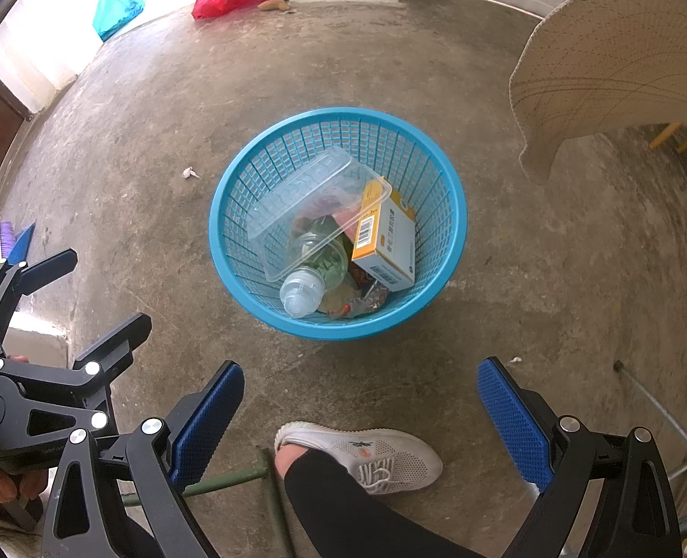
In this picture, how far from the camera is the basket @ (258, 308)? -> 10 inches
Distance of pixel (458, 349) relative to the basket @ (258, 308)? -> 13 inches
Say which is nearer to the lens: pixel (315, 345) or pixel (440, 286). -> pixel (440, 286)
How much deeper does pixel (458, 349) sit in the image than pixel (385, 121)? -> 6 inches
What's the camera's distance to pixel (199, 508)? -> 15 inches
